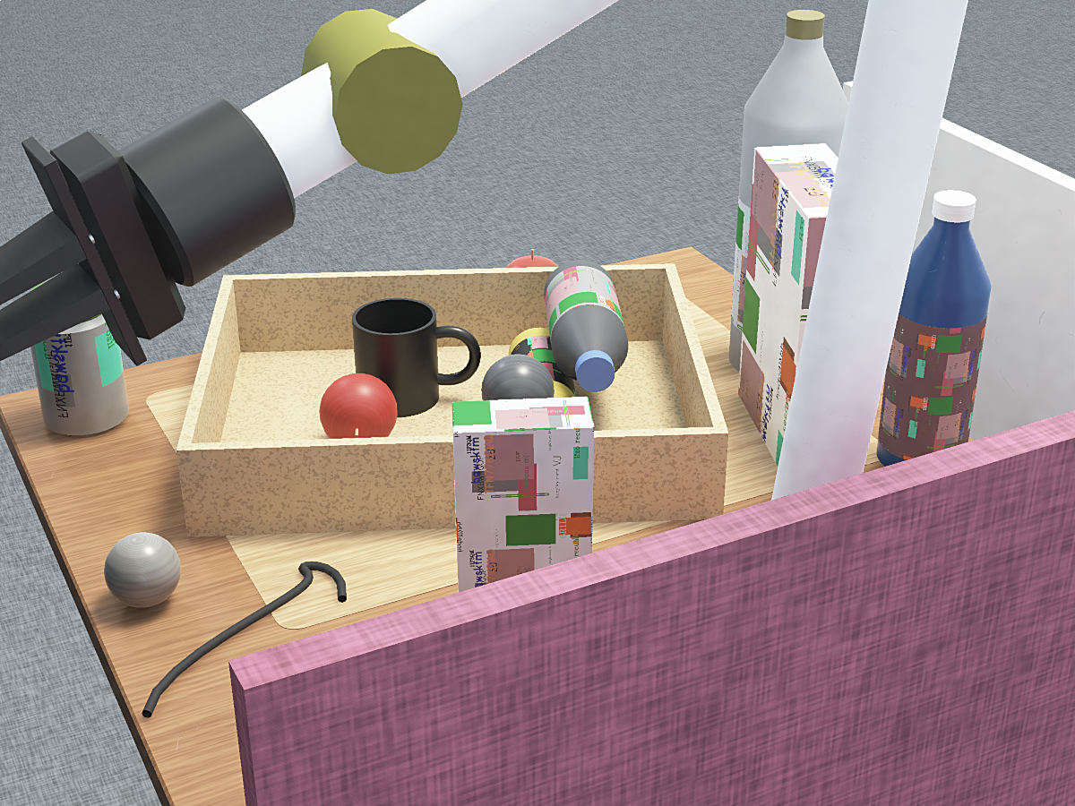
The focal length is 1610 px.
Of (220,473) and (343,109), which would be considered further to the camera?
(220,473)

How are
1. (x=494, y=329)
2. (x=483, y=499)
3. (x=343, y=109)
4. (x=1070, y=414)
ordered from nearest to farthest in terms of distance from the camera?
(x=343, y=109), (x=1070, y=414), (x=483, y=499), (x=494, y=329)

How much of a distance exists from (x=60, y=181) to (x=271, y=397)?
0.71m

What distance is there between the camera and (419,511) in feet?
3.92

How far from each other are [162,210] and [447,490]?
52.3 centimetres

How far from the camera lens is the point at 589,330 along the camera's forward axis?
1269mm

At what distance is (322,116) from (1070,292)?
35.89 inches

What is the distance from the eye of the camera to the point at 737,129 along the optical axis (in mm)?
4254

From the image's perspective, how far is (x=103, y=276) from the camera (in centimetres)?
71.1

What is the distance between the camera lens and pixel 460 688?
26.19 inches

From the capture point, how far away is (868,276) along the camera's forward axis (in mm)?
824

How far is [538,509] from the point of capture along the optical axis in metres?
0.99

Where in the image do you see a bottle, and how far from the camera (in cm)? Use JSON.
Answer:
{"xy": [585, 323], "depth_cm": 127.3}

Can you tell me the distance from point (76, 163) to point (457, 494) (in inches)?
14.67

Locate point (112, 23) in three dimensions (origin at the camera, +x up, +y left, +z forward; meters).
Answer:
(1.210, 1.356, 5.131)

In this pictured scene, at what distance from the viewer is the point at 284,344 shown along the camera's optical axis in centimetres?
144.3

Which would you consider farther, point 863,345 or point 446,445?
point 446,445

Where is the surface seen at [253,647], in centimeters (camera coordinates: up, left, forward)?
(-16.4, 19.1, 107.9)
